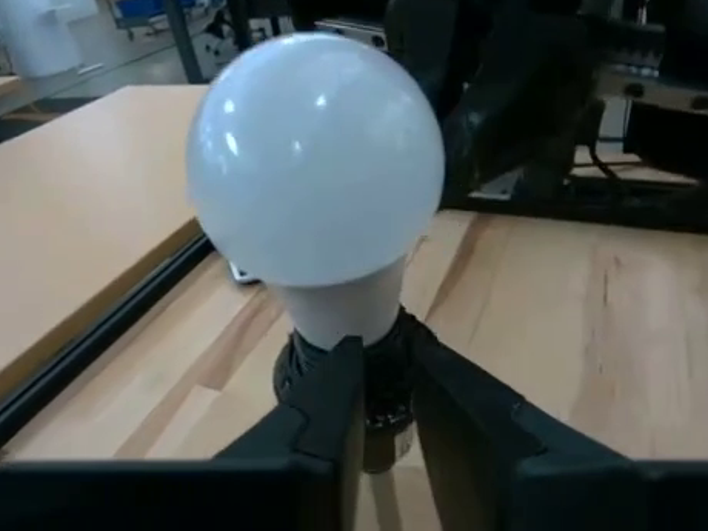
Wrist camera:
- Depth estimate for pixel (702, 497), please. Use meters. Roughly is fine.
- approximately 0.03m
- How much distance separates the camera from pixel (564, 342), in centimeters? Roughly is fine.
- approximately 43cm
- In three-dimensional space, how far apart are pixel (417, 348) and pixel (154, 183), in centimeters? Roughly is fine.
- approximately 81cm
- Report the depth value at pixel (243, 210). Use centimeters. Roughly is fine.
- approximately 9cm
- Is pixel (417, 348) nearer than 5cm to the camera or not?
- no
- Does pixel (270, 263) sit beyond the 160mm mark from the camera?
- no
